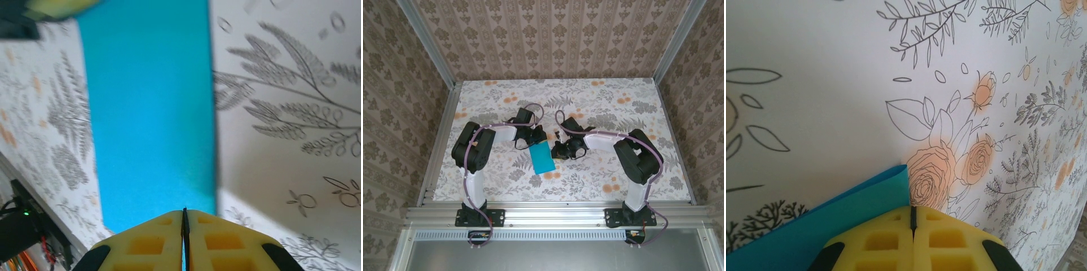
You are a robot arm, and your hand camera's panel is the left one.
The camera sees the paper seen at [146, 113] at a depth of 12.0 centimetres.
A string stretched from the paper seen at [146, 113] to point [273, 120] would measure 6.7 centimetres.
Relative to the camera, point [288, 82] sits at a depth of 7.2 centimetres.
